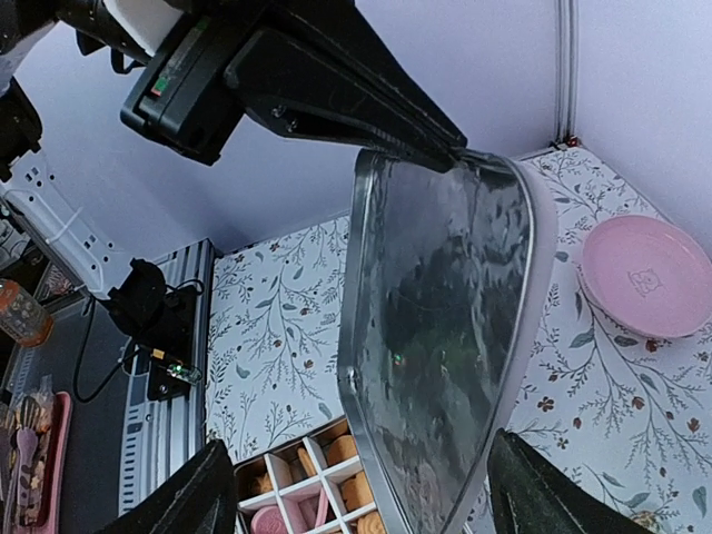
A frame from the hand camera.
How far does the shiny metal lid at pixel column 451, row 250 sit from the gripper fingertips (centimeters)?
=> It's 7.7 centimeters.
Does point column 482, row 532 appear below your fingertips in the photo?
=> Yes.
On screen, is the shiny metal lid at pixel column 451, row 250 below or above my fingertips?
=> In the picture, the shiny metal lid at pixel column 451, row 250 is above the fingertips.
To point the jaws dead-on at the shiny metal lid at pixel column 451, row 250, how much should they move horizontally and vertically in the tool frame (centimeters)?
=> Shift 3.3 centimeters to the right and 3.5 centimeters up.
